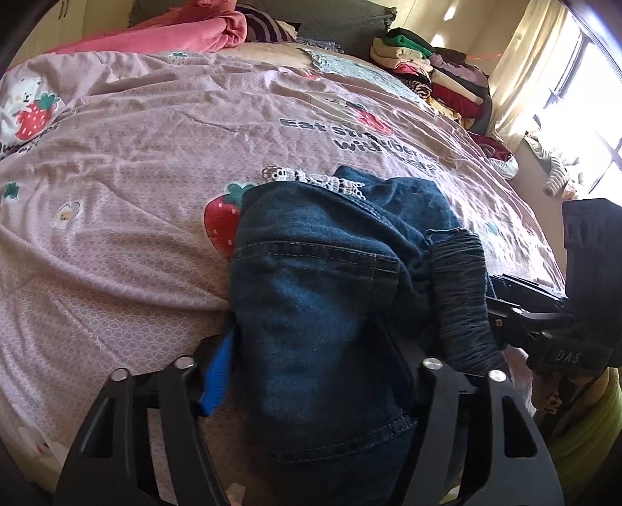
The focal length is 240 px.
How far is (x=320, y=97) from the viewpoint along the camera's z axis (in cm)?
32.3

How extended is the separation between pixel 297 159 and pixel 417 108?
51.7 centimetres

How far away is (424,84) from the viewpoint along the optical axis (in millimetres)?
1181

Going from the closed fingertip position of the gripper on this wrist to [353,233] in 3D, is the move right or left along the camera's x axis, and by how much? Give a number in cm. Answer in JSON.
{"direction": "right", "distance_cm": 2.2}

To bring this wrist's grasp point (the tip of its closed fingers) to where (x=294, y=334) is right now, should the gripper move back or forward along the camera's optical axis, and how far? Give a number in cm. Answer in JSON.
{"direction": "back", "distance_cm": 3.8}

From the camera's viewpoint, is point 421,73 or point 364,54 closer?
point 421,73

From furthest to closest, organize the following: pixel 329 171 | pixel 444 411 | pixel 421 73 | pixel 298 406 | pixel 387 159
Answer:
pixel 421 73
pixel 387 159
pixel 329 171
pixel 298 406
pixel 444 411

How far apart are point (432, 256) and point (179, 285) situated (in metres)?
0.135

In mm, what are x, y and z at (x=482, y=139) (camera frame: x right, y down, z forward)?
(1267, -852, 1250)

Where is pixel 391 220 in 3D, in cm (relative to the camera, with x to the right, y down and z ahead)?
(4.7, -2.1, 13.0)

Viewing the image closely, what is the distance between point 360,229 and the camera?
0.120 metres

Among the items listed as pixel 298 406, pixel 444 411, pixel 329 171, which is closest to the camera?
pixel 444 411

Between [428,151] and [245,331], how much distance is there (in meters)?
0.395

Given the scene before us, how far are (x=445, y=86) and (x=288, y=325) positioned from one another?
1.943 meters

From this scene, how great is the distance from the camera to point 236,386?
97 millimetres

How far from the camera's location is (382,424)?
0.080 metres

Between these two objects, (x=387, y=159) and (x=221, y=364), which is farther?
(x=387, y=159)

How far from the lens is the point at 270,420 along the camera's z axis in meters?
0.077

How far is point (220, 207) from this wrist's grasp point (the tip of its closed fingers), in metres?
0.093

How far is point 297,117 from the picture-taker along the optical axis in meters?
0.255

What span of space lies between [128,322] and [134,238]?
0.053 m

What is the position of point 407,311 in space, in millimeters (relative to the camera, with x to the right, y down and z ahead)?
(48, 27, 107)

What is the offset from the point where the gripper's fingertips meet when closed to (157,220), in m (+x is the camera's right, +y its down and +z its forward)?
(-0.097, -0.058, 0.000)

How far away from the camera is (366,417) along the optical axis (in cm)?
8.2

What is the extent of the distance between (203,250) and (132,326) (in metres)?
0.059

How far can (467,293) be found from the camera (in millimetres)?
105

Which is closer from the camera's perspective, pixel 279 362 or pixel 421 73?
pixel 279 362
